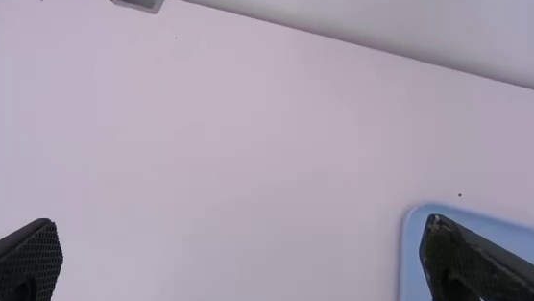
How much farther forward along the approach axis is the blue tray at (524, 241) than the fingertips?
Options: 8 inches | 12 inches
8 inches
From what the wrist cam shows, up or down to be dead-on the blue tray at (524, 241)?
Options: up | down
down
Exercise: find the lateral displacement from the fingertips to the blue tray at (524, 241).
Options: left 11 inches | right 11 inches
right 11 inches
